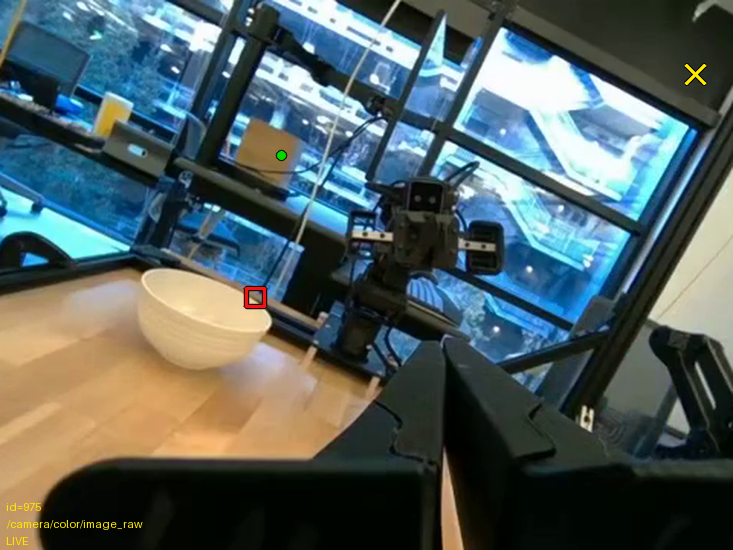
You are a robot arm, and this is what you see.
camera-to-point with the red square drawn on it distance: 3 feet.
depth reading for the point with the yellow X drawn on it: 9 feet.
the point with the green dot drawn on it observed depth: 4 feet.
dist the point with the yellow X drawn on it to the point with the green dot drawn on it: 9 feet.
